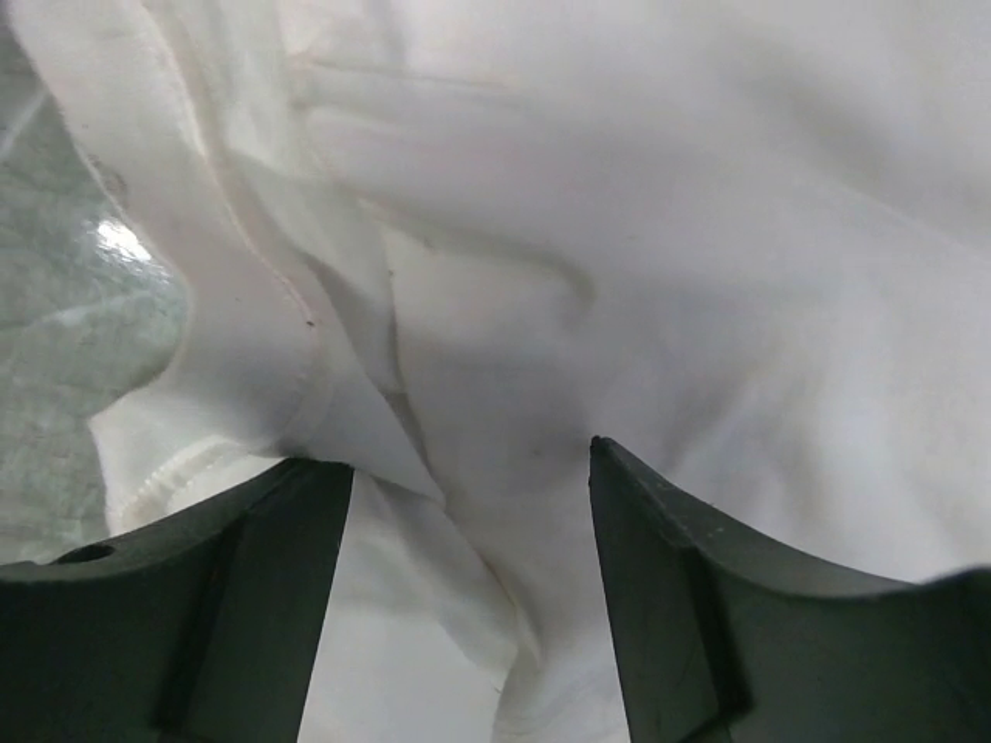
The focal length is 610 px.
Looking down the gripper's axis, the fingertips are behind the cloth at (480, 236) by 2.8 centimeters.
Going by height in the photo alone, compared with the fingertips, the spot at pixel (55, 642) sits lower.
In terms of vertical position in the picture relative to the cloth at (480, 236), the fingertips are further down.
